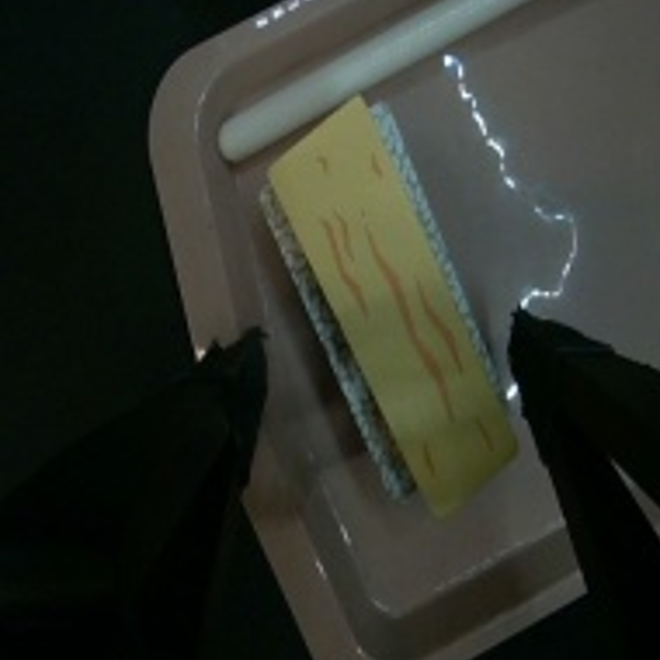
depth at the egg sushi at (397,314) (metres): 0.12
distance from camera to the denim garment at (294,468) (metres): denim garment not found
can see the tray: yes
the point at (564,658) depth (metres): 0.17
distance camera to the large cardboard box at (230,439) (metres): can't see any large cardboard box
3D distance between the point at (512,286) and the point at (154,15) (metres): 0.11
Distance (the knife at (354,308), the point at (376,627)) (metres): can't see any knife
